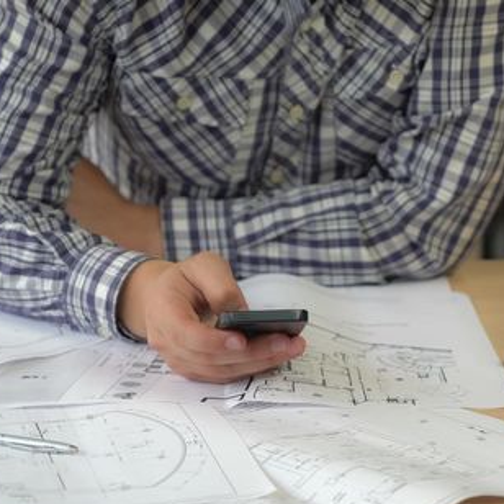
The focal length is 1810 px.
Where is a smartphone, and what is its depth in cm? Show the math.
Position in the image: (264, 321)
Edges: (216, 324), (308, 321)
Apparent size = √((308 − 216)² + (324 − 321)²) = 92 px
Physical size ≈ 7.2 cm
Depth = focal length × physical size / apparent size = 1810 × 7.2 / 92 = 141.7 cm
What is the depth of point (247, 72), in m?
1.876
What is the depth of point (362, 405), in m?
1.438
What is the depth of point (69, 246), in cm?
168.7
